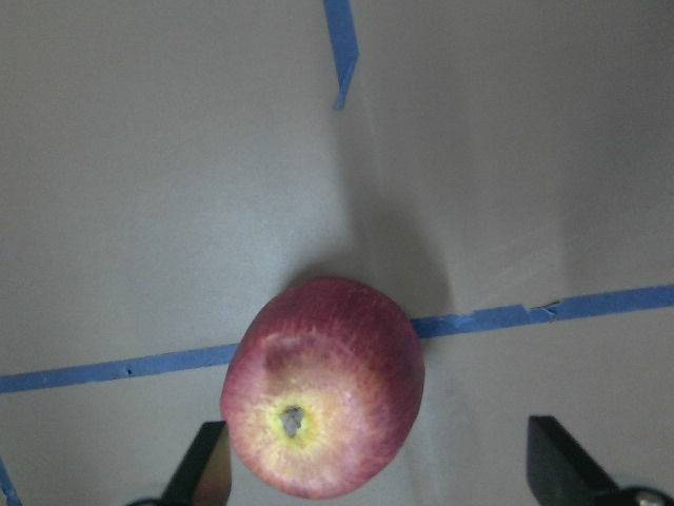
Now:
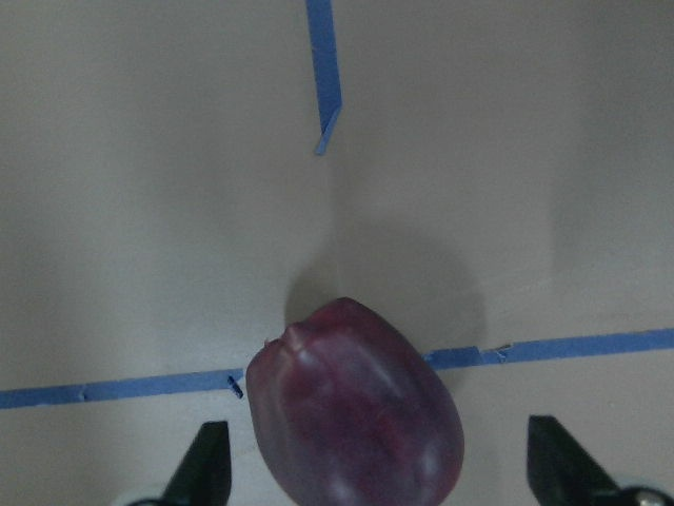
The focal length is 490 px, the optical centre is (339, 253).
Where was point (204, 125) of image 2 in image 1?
[221, 91]
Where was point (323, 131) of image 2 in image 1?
[341, 84]
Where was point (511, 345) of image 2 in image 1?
[560, 301]
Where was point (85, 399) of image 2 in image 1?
[130, 374]
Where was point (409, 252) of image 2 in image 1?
[441, 207]
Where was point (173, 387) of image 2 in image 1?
[211, 360]
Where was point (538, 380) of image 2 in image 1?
[593, 338]
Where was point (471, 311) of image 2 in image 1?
[513, 266]
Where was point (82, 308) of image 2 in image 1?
[120, 285]
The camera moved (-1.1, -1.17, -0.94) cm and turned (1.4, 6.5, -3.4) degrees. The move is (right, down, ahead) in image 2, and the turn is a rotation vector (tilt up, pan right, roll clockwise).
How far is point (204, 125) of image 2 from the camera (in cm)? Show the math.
Match in image 1: (221, 91)
Lens distortion: small
Without the rotation = (221, 91) rotated by (-1.4, -6.5, 3.4) degrees = (171, 90)
Shift in y = 90 - 125 = -35 px
Pixels from centre = 90 - 253 = -163 px
Depth = (focal length * move down - pixels from centre * move ahead) / shift = (490 * (-1.17) - (-163) * (-0.94)) / (-35) = (-573.3 - 153.22) / (-35) = -726.52 / (-35) = 20.8 cm
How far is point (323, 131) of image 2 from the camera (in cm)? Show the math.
Match in image 1: (341, 84)
Lens distortion: small
Without the rotation = (341, 84) rotated by (-1.4, -6.5, 3.4) degrees = (295, 95)
Shift in y = 95 - 131 = -36 px
Pixels from centre = 95 - 253 = -158 px
Depth = (focal length * move down - pixels from centre * move ahead) / shift = (490 * (-1.17) - (-158) * (-0.94)) / (-36) = (-573.3 - 148.52) / (-36) = -721.82 / (-36) = 20.1 cm
